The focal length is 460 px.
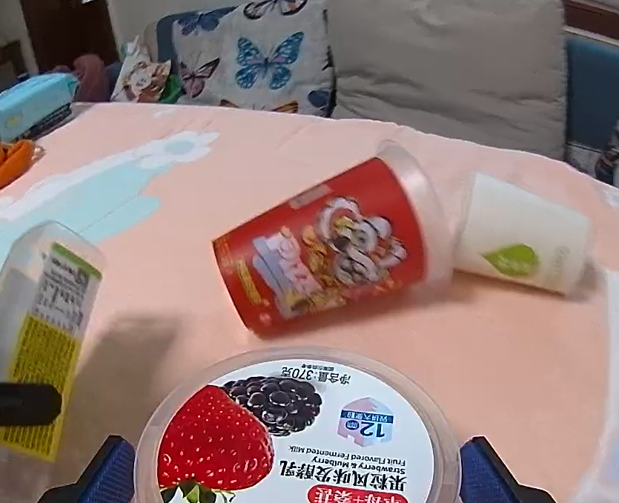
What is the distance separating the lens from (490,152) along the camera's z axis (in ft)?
1.385

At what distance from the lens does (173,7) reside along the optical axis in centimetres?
155.4

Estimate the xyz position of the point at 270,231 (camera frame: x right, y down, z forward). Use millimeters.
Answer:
(-20, -11, 234)

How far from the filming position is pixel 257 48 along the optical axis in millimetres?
1190

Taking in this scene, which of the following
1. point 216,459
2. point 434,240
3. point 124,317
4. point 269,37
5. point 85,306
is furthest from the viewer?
point 269,37

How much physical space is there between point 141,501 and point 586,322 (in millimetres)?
261

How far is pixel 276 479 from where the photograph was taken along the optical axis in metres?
0.102

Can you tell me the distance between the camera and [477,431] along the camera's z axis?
0.645 feet

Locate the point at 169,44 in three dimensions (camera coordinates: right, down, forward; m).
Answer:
(-0.478, -0.740, 1.439)

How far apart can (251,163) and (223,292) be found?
0.185 meters

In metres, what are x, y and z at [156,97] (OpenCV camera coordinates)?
(-0.521, -0.547, 1.463)

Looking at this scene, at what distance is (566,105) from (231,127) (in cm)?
82.6

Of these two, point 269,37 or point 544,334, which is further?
point 269,37

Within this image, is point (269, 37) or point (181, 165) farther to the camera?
point (269, 37)

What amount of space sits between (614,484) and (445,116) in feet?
3.105

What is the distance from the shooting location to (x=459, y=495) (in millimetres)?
105

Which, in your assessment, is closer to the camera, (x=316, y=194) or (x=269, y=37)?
(x=316, y=194)

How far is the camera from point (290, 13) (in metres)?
1.142

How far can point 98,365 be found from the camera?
24.8 centimetres

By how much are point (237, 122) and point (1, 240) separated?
0.299m

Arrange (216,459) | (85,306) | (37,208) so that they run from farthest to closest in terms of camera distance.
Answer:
(37,208) > (85,306) > (216,459)

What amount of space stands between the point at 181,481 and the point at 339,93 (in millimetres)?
1184

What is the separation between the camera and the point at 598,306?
25.5 centimetres
